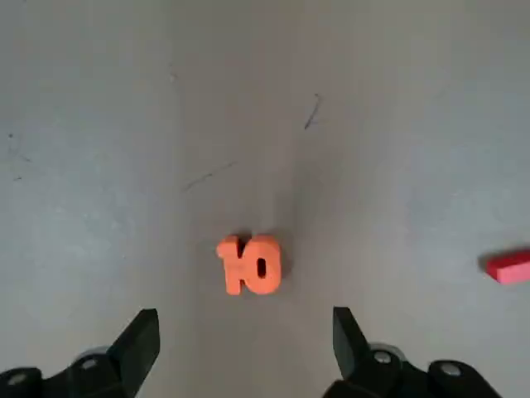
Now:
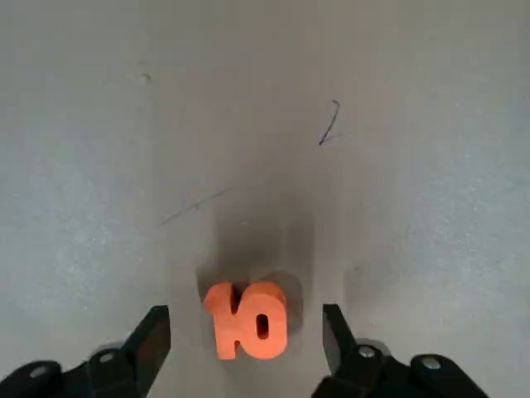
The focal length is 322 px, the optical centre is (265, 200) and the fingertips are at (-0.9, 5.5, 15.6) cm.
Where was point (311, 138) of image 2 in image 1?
[299, 124]
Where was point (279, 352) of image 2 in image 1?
[275, 288]
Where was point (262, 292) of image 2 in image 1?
[261, 242]
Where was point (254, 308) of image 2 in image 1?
[255, 253]
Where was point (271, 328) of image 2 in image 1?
[268, 269]
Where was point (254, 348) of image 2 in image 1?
[255, 285]
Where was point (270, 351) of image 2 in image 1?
[267, 288]
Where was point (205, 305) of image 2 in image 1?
[217, 251]
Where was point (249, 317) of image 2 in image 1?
[251, 260]
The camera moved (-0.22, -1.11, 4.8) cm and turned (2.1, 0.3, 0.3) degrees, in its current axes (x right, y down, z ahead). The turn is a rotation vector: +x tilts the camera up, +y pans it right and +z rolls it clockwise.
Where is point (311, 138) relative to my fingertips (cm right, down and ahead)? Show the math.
In image 1: (299, 124)
Lens distortion: small, but the shift is too small to rely on once the turn is undone
Estimated depth ≈ 14.7 cm
Right of the camera = (x - centre x) · depth / focal length = (311 - 265) · 14.7 / 322 = 2.1 cm
Down from the camera = (y - centre y) · depth / focal length = (138 - 200) · 14.7 / 322 = -2.8 cm
Offset = (right, down, depth) - fingertips = (2.1, -2.8, 14.7) - (-0.9, 5.5, 15.6) = (3.0, -8.3, -0.9) cm
Is that point where the fingertips would close? no
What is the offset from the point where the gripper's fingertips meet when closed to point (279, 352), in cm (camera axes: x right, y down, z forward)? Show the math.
In image 1: (275, 288)
Lens distortion: small
Corrected for the turn = (275, 288) rotated by (-2.1, -0.3, -0.3) degrees = (274, 301)
Shift in y = 301 - 352 = -51 px
Pixels from centre = 301 - 200 = 101 px
Depth = (focal length · move down - pixels from centre · move ahead) / shift = (322 · (-1.11) - 101 · 4.8) / (-51) = (-357.42 - 484.8) / (-51) = -842.22 / (-51) = 16.5 cm
Right of the camera = (x - centre x) · depth / focal length = (279 - 265) · 16.5 / 322 = 0.7 cm
Down from the camera = (y - centre y) · depth / focal length = (352 - 200) · 16.5 / 322 = 7.8 cm
Offset = (right, down, depth) - fingertips = (0.7, 7.8, 16.5) - (-0.9, 5.5, 15.6) = (1.6, 2.3, 0.9) cm
Is that point where the fingertips would close? no
